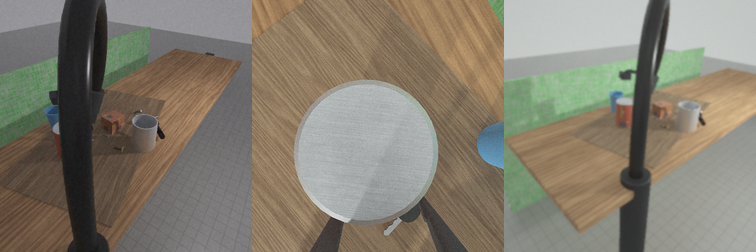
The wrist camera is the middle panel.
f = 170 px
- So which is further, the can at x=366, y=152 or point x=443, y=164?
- point x=443, y=164
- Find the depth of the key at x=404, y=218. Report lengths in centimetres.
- about 18.3 cm
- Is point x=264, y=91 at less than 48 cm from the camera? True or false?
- true
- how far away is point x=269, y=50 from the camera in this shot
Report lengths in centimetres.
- about 20.0 cm
